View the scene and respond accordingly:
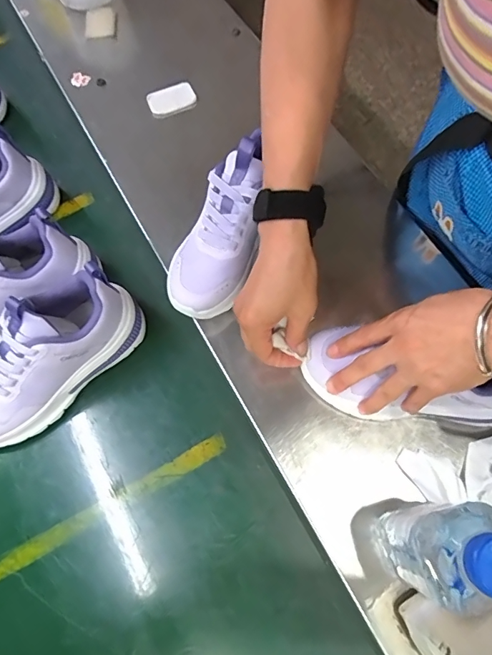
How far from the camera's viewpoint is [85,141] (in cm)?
61.8

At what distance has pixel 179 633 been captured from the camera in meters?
0.36

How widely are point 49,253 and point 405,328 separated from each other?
33.8 cm

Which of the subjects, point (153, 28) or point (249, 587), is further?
point (153, 28)

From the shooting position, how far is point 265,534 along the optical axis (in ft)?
1.28

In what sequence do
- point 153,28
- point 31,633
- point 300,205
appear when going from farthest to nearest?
point 153,28 → point 31,633 → point 300,205

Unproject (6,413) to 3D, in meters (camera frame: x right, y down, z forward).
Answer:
(-0.223, 0.081, 0.403)

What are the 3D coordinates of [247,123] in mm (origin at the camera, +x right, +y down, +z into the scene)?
(2, -302, 653)

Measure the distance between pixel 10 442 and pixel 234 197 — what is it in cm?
31.9

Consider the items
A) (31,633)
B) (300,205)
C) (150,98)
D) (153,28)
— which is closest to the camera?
(300,205)

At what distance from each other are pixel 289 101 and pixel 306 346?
0.20 meters

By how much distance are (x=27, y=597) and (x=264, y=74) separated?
48.3 centimetres

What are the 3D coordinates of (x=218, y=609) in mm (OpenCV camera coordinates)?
(-24, 249, 370)

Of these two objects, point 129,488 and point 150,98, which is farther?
point 150,98

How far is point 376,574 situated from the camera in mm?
355

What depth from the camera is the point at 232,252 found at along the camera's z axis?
411mm

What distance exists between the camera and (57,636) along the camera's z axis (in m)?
0.37

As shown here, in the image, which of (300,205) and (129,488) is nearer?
(300,205)

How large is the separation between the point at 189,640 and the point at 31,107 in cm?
68.4

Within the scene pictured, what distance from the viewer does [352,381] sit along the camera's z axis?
1.194 feet

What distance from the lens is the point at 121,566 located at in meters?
0.39

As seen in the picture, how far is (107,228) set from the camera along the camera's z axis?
544mm

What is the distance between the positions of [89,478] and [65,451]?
0.04m
